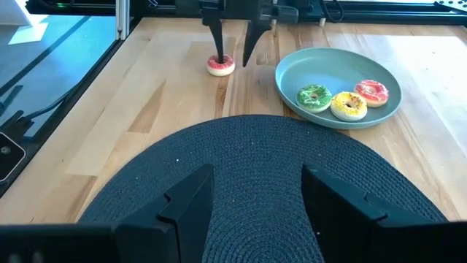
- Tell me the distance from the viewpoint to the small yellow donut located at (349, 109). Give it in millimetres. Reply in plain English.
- In camera coordinates, the small yellow donut located at (349, 109) has a depth of 316 millimetres.
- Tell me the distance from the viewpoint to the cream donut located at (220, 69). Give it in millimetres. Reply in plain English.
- In camera coordinates, the cream donut located at (220, 69) has a depth of 388 millimetres.
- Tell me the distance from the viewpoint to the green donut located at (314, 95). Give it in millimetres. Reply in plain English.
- In camera coordinates, the green donut located at (314, 95) has a depth of 335 millimetres.
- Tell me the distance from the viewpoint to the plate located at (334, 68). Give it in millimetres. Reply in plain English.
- In camera coordinates, the plate located at (334, 68) has a depth of 402 millimetres.
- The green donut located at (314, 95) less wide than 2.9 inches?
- Yes.
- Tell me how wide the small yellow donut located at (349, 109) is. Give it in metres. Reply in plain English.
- The small yellow donut located at (349, 109) is roughly 0.047 metres across.
